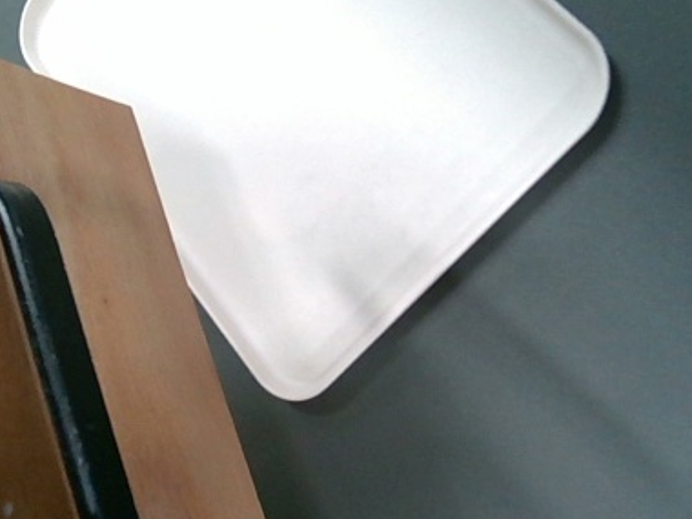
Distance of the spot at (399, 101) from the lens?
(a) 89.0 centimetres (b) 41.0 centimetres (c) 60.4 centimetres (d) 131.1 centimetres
b
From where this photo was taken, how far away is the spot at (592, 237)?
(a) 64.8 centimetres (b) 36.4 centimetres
b
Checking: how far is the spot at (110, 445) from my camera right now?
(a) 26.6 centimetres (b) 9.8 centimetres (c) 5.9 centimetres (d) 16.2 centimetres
d
